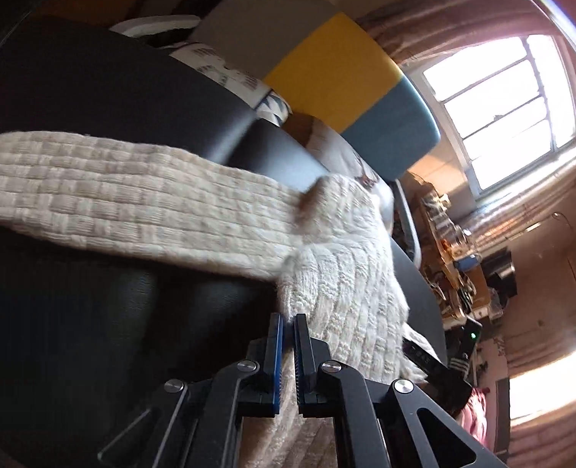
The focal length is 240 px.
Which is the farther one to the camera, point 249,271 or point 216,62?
point 216,62

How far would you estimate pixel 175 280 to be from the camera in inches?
6.46

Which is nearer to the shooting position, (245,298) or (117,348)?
(117,348)

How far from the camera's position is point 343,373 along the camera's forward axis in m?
0.069

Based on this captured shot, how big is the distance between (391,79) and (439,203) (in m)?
0.836

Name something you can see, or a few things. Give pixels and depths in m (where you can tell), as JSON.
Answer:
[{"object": "cluttered wooden desk", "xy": [450, 249], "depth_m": 1.306}, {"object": "black padded table", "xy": [76, 103]}, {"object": "cream knitted sweater", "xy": [344, 278], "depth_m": 0.176}]

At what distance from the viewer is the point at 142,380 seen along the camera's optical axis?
0.374ft

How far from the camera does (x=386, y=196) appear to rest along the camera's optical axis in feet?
2.944

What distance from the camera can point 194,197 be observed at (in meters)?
0.194

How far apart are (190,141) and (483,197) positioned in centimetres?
195.8

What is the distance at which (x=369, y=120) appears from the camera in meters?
0.861

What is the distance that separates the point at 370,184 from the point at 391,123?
12.60 inches

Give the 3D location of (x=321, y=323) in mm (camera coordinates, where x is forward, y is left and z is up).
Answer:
(147, -22, -59)

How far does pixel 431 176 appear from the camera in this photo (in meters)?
1.305

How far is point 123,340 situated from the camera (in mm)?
120

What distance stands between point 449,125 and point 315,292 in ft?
4.851

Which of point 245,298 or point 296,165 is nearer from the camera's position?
point 245,298

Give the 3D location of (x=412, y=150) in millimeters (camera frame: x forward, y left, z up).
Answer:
(951, -578, 403)
